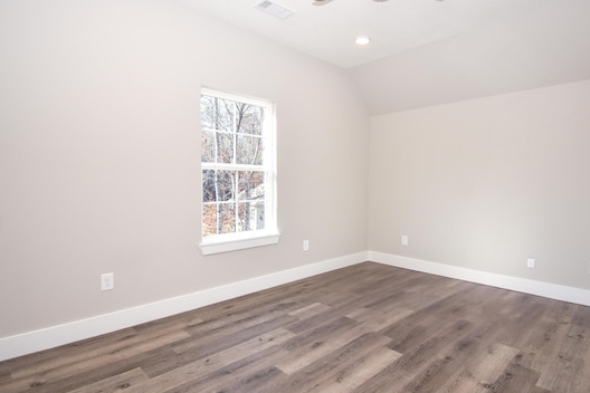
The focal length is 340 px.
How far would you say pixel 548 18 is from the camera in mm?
2773

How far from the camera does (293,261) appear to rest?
3.98m

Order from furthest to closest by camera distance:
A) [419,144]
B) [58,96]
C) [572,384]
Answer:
[419,144] → [58,96] → [572,384]

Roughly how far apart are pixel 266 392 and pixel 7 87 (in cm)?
249

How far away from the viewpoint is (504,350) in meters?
2.35

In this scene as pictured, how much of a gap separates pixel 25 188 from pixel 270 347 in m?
1.98

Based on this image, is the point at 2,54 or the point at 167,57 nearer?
the point at 2,54

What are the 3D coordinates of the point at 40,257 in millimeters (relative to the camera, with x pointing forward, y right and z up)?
(2386, -1730, -415)

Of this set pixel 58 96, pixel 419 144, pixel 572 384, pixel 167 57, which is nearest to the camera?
pixel 572 384

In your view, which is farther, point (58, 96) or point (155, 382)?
point (58, 96)

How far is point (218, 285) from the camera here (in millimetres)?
3302

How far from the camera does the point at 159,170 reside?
289 cm

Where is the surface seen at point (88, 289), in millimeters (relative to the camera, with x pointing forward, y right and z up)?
(2580, -1523, -691)

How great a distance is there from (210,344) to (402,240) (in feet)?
9.91

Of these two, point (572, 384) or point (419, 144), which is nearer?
point (572, 384)

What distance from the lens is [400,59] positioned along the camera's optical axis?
3849 mm

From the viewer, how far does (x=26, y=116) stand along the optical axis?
2.30 metres

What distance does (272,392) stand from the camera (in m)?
1.92

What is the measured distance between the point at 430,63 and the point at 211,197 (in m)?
2.79

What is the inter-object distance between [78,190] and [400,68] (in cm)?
349

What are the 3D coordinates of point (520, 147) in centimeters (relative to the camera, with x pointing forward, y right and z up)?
(354, 244, 53)

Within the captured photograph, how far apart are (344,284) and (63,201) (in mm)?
2794

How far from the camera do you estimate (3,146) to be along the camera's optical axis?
88.3 inches
